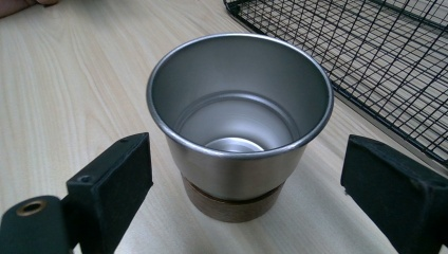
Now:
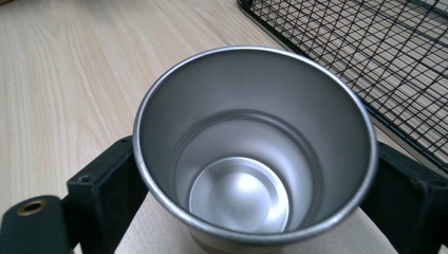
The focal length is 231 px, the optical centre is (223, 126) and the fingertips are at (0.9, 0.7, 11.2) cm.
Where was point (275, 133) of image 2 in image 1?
[260, 110]
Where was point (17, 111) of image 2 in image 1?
[29, 107]
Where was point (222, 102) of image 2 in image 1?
[215, 83]
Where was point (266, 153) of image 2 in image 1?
[254, 132]
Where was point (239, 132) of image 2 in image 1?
[231, 112]
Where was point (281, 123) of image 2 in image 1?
[265, 100]
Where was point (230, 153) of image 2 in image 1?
[223, 134]
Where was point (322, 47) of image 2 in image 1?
[321, 55]
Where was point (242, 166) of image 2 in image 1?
[233, 145]
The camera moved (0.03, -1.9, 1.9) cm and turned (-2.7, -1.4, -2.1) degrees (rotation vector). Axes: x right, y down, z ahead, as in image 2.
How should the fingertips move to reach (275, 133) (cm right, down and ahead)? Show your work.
In image 1: (260, 110)
Lens distortion: small
Without the rotation = (260, 110) rotated by (2.7, 1.4, 2.1) degrees = (267, 100)
Parallax in y = 100 - 133 = -33 px
Pixels from centre = 100 - 126 = -26 px
Depth = (focal length * move down - pixels from centre * move ahead) / parallax = (231 * (-1.9) - (-26) * 1.9) / (-33) = (-438.9 - (-49.4)) / (-33) = -389.5 / (-33) = 11.8 cm
Right of the camera = (x - centre x) * depth / focal length = (275 - 223) * 11.8 / 231 = 2.7 cm
Down from the camera = (y - centre y) * depth / focal length = (133 - 126) * 11.8 / 231 = 0.4 cm
Offset = (right, down, depth) - fingertips = (2.7, 0.4, 11.8) - (0.9, 0.7, 11.2) = (1.8, -0.3, 0.6) cm
Between the fingers? maybe
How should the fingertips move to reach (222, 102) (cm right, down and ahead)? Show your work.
In image 1: (215, 83)
Lens distortion: small
Without the rotation = (215, 83) rotated by (2.7, 1.4, 2.1) degrees = (222, 71)
Parallax in y = 71 - 102 = -31 px
Pixels from centre = 71 - 126 = -55 px
Depth = (focal length * move down - pixels from centre * move ahead) / parallax = (231 * (-1.9) - (-55) * 1.9) / (-31) = (-438.9 - (-104.5)) / (-31) = -334.4 / (-31) = 10.8 cm
Right of the camera = (x - centre x) * depth / focal length = (222 - 223) * 10.8 / 231 = 0.0 cm
Down from the camera = (y - centre y) * depth / focal length = (102 - 126) * 10.8 / 231 = -1.1 cm
Offset = (right, down, depth) - fingertips = (0.0, -1.1, 10.8) - (0.9, 0.7, 11.2) = (-0.9, -1.8, -0.4) cm
Between the fingers? no
